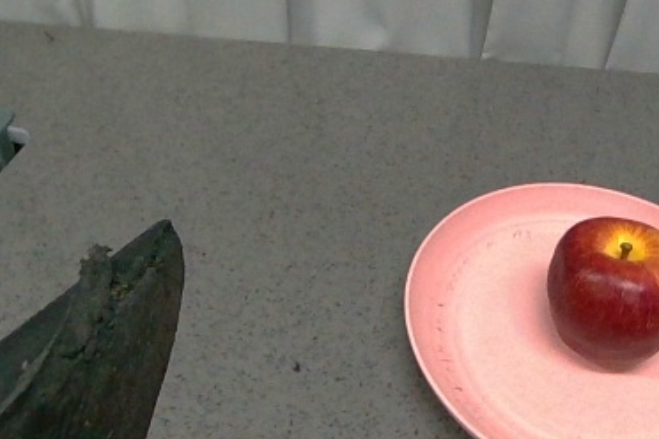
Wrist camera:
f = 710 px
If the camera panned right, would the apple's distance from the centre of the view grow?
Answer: No.
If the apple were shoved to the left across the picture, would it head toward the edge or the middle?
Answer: The middle.
